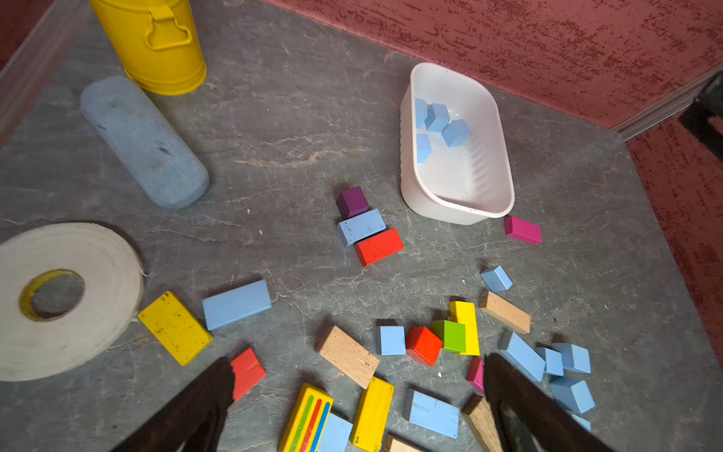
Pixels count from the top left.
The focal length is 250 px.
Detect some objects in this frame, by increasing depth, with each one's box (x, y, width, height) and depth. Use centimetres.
yellow block: [278, 383, 55, 69], 22.7 cm
yellow block: [138, 291, 75, 75], 23.4 cm
light blue block: [203, 279, 68, 52], 25.1 cm
natural wooden block: [318, 326, 61, 63], 25.9 cm
yellow block: [351, 377, 43, 75], 26.2 cm
yellow metal bucket: [90, 0, 117, 95], 26.6 cm
light blue block: [404, 388, 56, 51], 27.7 cm
green block: [431, 320, 35, 33], 30.2 cm
light blue block: [337, 209, 49, 38], 32.5 cm
light blue block: [550, 377, 45, 37], 32.8 cm
yellow block: [450, 301, 30, 55], 33.5 cm
light blue block: [499, 331, 46, 51], 33.9 cm
light blue block: [552, 343, 39, 31], 34.8 cm
natural wooden block: [480, 291, 51, 42], 35.2 cm
light blue block: [481, 266, 32, 27], 35.9 cm
pink block: [505, 217, 37, 27], 41.8 cm
light blue block: [424, 104, 26, 28], 42.5 cm
light blue block: [442, 120, 28, 27], 43.1 cm
white plastic bin: [400, 63, 114, 162], 43.5 cm

